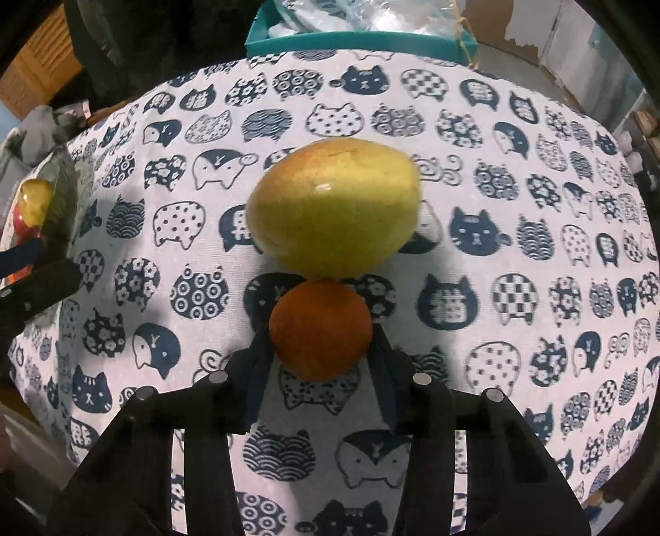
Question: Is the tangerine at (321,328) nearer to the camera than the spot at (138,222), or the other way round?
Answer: That would be the tangerine at (321,328).

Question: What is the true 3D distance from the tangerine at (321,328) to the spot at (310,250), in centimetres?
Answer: It comes to 3.0 centimetres.

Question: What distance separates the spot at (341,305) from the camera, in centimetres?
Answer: Roughly 9.8 centimetres.

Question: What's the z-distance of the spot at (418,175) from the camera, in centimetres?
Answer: 9.7 centimetres or so.

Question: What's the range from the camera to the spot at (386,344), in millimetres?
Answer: 96 millimetres or so.

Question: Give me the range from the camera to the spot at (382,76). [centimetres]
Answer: It's about 16.4 centimetres away.

